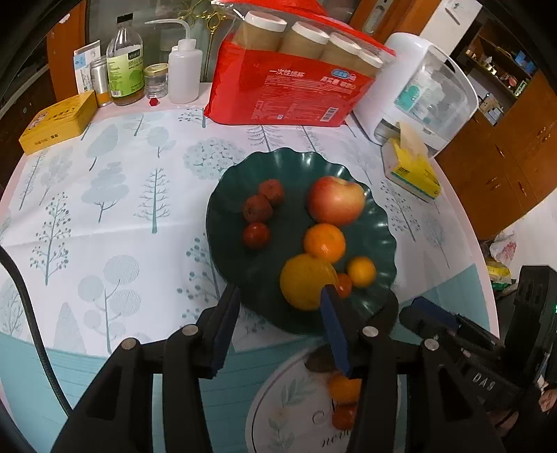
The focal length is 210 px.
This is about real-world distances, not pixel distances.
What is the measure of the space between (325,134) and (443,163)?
5.782 feet

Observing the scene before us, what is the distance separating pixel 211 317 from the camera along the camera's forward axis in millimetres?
88

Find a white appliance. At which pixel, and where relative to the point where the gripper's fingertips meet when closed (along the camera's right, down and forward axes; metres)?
[418,91], offset (0.342, -0.386, 0.213)

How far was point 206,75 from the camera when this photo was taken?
1.224 ft

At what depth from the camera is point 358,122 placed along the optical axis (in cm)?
45.6

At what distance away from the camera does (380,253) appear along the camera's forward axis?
26.1 centimetres

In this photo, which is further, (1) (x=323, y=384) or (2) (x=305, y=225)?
(2) (x=305, y=225)

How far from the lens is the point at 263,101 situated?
0.924ft

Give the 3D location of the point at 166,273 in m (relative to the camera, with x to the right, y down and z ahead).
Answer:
(-0.111, 0.038, 0.193)

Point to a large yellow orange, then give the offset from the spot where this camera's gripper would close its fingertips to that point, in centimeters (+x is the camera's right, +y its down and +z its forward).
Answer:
(306, 281), offset (2.6, 0.4, 4.9)

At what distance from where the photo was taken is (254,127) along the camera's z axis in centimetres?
33.0

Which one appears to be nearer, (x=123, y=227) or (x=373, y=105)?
(x=123, y=227)

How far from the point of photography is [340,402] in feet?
0.529

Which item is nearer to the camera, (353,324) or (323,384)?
(353,324)

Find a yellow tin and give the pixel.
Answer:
(57, 122)

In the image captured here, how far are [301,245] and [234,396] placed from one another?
17.8 centimetres

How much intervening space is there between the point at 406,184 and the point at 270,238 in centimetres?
32.3

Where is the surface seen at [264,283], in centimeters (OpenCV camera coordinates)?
(-1.2, 4.7, 21.0)

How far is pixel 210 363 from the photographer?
0.210 feet

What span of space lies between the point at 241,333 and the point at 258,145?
264 millimetres
